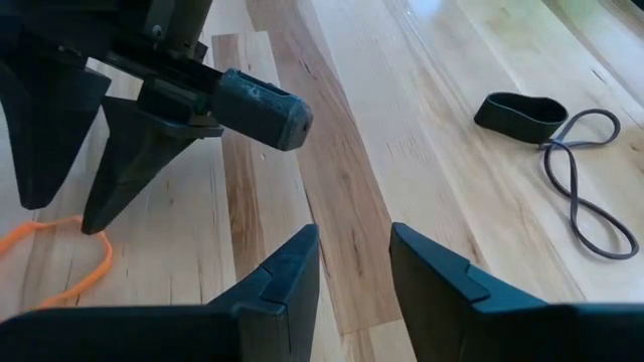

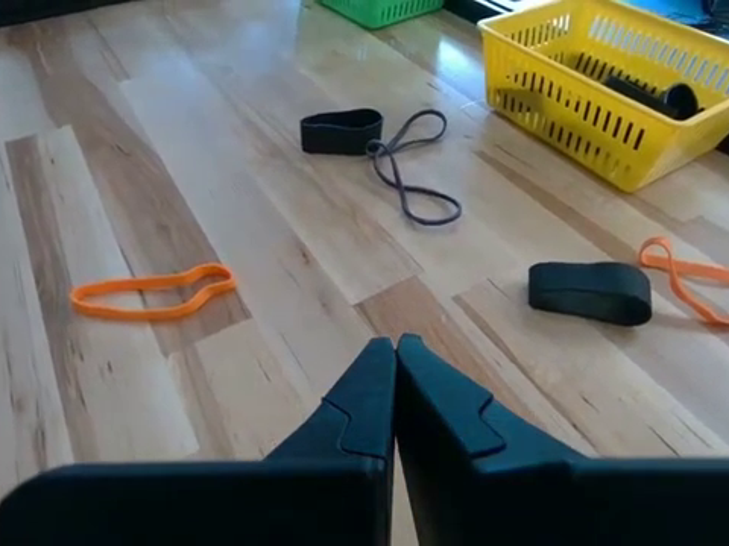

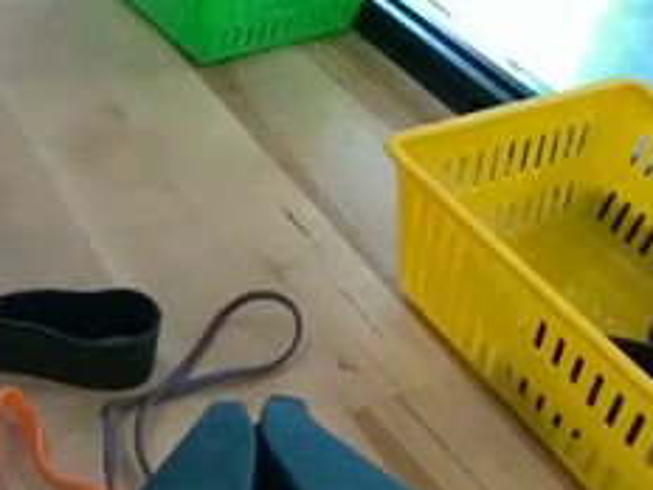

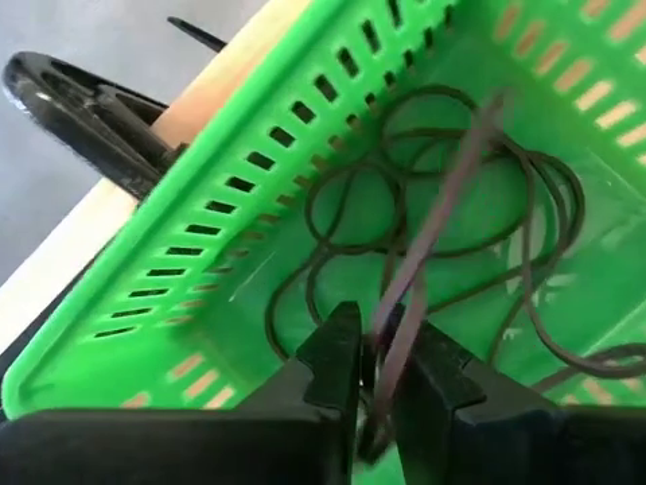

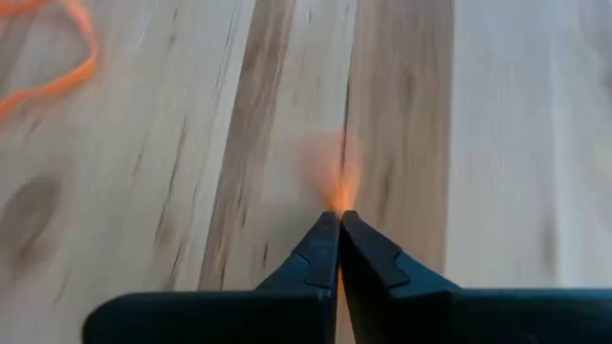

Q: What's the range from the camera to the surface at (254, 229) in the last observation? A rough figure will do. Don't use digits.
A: Eleven centimetres.
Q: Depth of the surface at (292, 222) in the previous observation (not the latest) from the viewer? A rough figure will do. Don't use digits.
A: Thirteen centimetres.
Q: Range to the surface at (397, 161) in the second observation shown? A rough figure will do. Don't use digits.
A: Thirty-two centimetres.
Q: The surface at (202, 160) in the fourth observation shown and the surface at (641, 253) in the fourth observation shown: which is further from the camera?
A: The surface at (641, 253) in the fourth observation shown.
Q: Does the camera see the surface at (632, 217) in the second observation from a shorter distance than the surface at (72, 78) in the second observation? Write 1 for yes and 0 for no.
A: 1
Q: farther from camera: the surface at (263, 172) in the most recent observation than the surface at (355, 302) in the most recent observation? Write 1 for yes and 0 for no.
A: 1
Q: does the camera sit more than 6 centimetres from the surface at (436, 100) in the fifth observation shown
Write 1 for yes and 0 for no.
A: 1
